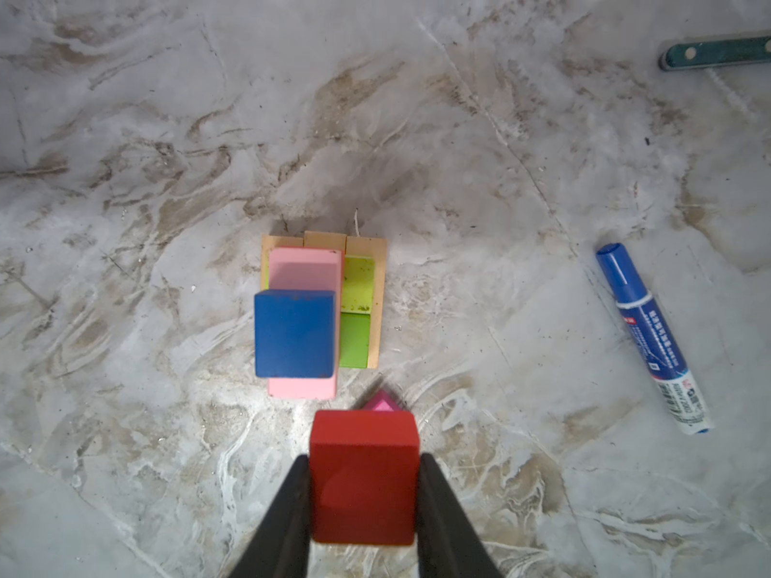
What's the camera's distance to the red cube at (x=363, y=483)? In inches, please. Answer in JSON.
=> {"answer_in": 3.4}
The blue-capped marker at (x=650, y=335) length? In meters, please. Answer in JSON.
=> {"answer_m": 0.128}
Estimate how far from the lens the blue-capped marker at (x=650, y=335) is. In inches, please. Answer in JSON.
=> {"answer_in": 7.8}
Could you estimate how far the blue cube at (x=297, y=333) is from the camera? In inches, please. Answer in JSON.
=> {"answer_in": 4.8}
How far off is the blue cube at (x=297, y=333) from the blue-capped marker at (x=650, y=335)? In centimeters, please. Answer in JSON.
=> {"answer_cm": 21.5}
